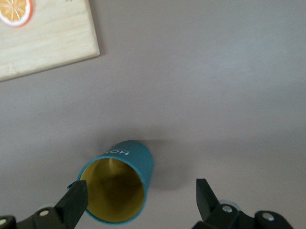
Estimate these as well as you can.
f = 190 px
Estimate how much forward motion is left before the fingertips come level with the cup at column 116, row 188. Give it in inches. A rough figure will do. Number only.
4
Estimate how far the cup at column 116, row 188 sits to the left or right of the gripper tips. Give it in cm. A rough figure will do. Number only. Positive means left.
+4
